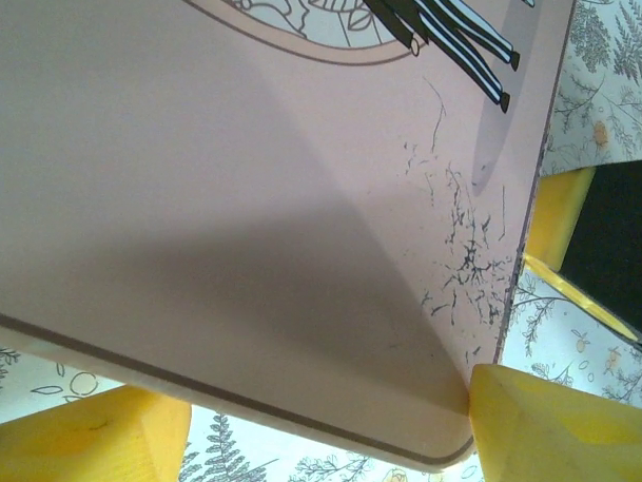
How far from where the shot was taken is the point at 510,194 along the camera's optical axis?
0.11 meters

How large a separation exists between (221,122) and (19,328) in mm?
48

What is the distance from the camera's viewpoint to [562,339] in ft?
0.83

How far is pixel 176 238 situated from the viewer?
0.07m

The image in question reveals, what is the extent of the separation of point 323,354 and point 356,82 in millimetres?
61

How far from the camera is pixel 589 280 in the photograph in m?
0.12

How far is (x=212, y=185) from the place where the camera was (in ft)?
0.26

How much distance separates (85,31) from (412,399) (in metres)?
0.10

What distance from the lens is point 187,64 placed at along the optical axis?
0.08 meters

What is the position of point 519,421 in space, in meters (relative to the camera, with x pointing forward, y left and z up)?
(0.071, -0.035, -0.032)

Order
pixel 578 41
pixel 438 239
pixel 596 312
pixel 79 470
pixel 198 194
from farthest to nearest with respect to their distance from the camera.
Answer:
pixel 578 41 > pixel 596 312 > pixel 438 239 > pixel 198 194 > pixel 79 470

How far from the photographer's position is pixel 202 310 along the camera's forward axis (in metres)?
0.08

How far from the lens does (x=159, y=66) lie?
0.07 meters

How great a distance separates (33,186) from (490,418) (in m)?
0.09

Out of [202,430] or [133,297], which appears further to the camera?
[202,430]

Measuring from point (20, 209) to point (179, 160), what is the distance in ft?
0.09

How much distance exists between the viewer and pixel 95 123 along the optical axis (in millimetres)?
70

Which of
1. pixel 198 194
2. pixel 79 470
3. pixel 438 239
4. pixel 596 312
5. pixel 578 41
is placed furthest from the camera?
pixel 578 41

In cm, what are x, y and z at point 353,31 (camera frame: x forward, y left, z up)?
(9.4, -0.8, 4.8)

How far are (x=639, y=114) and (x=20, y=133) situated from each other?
16.76 inches

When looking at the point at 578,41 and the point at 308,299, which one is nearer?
the point at 308,299

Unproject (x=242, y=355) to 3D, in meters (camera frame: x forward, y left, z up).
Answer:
(0.079, 0.015, -0.022)

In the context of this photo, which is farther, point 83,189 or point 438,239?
point 438,239
